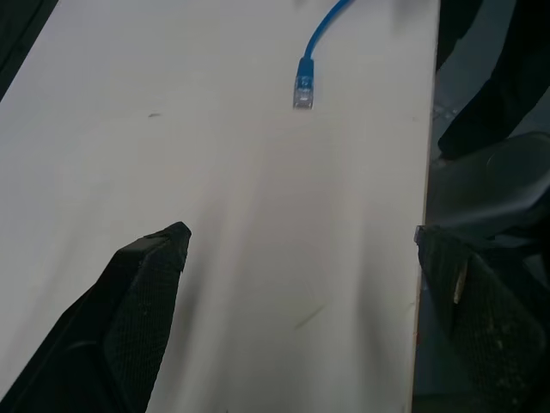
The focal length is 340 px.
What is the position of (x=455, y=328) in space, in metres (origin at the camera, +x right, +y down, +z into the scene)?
(0.041, 0.028, 0.077)

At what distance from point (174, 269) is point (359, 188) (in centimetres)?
12.2

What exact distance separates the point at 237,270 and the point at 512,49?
1015mm

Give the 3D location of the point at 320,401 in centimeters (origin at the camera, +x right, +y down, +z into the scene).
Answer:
(1.8, 7.7, 13.4)

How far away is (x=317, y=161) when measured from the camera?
0.19 meters

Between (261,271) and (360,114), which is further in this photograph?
(360,114)

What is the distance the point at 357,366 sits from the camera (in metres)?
0.14

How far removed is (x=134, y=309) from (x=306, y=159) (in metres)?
0.14

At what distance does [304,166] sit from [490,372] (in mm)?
140

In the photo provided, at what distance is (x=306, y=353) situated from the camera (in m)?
0.14

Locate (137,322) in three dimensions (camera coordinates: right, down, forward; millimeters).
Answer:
(-27, 23, 67)

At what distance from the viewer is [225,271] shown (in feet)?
0.54

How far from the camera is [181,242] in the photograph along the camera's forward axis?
99mm

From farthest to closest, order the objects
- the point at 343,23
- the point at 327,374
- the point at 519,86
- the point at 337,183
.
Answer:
1. the point at 519,86
2. the point at 343,23
3. the point at 337,183
4. the point at 327,374

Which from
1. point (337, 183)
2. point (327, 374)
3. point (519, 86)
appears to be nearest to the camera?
point (327, 374)

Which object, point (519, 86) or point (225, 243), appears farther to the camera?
point (519, 86)

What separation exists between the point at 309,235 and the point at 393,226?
0.04 meters

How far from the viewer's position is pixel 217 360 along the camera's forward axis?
14.2 cm

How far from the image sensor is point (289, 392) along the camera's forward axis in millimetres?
136

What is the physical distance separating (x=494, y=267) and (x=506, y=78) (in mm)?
1048

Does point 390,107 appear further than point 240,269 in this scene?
Yes

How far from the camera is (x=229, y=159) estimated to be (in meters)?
0.20

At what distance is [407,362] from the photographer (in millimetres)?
140
